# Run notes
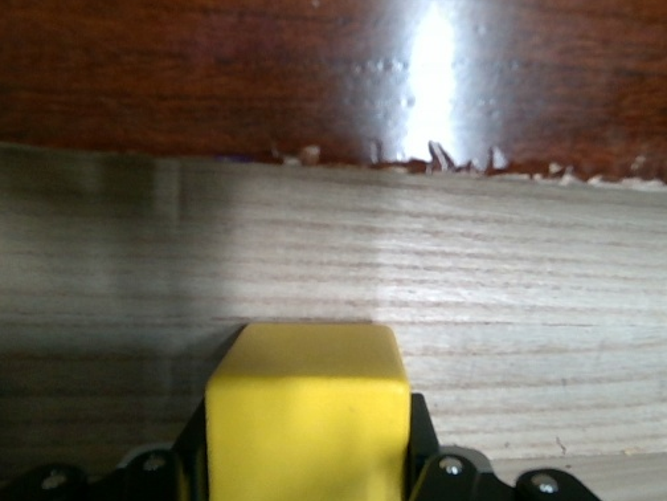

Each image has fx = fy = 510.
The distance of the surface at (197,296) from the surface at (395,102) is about 11.2 centimetres.
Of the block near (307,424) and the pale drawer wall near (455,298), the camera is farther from the pale drawer wall.
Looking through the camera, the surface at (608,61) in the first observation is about 9.0 centimetres away.
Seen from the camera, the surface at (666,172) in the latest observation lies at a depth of 9.3 centimetres.
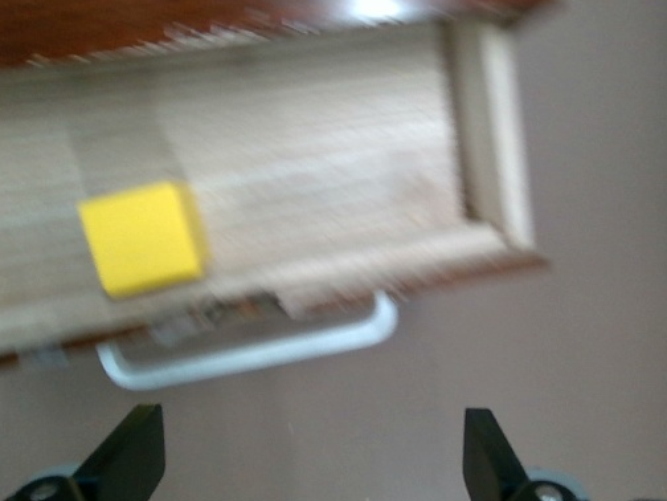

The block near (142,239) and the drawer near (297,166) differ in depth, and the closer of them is the block.
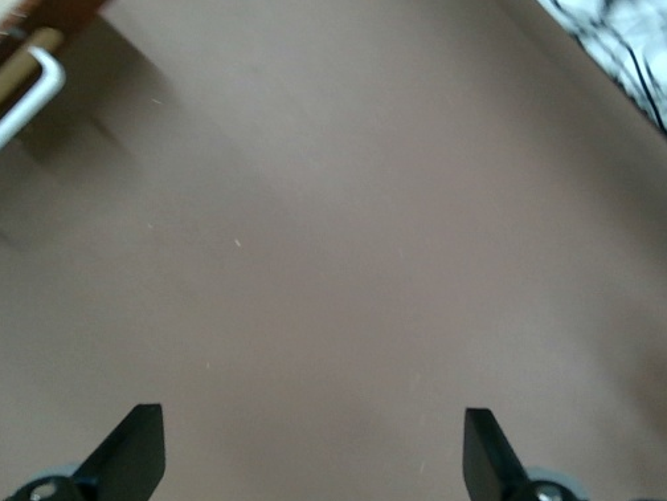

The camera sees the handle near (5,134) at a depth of 44.7 centimetres.
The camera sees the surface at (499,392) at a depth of 61.1 centimetres.
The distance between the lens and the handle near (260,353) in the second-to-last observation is 29.7 centimetres.
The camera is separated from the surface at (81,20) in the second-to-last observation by 21.7 centimetres.
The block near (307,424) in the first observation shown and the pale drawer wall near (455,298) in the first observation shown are 8.1 centimetres apart.
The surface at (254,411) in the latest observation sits 61.0 centimetres from the camera.
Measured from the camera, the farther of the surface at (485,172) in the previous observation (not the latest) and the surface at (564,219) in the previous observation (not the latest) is the surface at (564,219) in the previous observation (not the latest).
